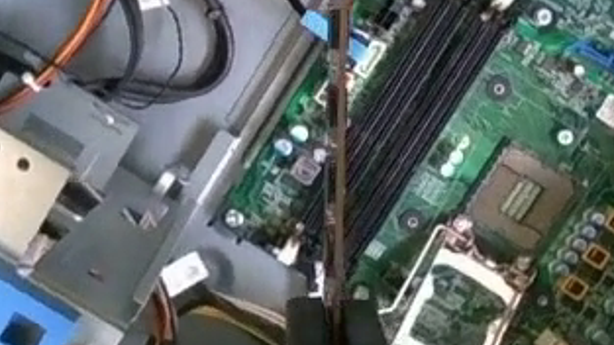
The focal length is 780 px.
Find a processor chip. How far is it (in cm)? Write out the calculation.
Position in the image: (524, 197)
Edge pixels: (485, 179), (557, 223)
Size in pixels = √((557 − 485)² + (223 − 179)²) = 84 px
Real size ≈ 4.1 cm
Depth = focal length × real size ÷ size in pixels = 780 × 4.1 ÷ 84 = 38.1 cm
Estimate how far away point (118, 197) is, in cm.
33.4
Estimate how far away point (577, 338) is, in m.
0.376
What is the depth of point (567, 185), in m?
0.367
